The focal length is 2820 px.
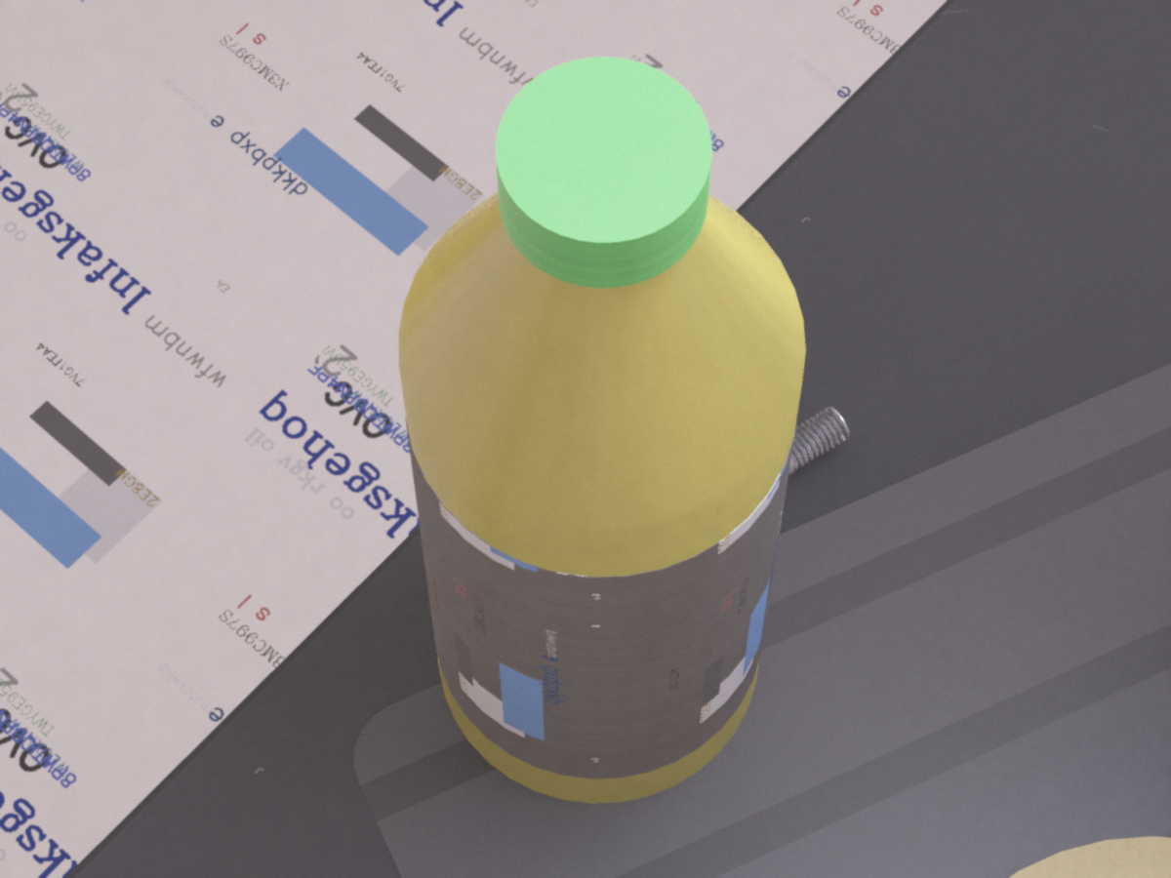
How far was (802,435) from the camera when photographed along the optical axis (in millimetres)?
574

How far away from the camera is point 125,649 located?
1.48 meters

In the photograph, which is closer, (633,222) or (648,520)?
(633,222)

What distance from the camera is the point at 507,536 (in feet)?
1.45

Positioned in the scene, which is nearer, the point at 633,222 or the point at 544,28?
the point at 633,222

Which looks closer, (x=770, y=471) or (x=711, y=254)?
(x=711, y=254)

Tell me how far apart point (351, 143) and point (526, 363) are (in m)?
1.21

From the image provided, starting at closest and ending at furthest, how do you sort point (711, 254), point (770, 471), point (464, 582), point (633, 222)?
point (633, 222) → point (711, 254) → point (770, 471) → point (464, 582)

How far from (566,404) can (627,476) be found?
0.64 inches

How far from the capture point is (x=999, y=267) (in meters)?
0.60

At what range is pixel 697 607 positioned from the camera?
470 millimetres

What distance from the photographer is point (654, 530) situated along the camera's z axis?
0.43m

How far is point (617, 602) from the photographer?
17.99 inches

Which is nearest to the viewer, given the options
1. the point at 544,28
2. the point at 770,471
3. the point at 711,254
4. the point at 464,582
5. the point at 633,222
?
the point at 633,222

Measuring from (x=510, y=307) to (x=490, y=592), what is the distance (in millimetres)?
72

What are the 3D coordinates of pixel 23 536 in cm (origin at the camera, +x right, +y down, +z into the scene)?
(-30.0, 5.2, 150.8)

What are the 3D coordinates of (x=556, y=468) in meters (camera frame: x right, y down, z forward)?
(-0.004, 0.004, 0.424)

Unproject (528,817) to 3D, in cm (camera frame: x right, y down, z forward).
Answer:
(-1.1, 7.4, 55.0)

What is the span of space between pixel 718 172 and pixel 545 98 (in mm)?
1217

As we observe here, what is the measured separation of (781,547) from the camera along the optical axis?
57.4cm

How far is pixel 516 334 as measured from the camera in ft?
1.35

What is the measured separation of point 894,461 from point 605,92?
0.670 feet

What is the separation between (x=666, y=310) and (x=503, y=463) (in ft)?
0.12
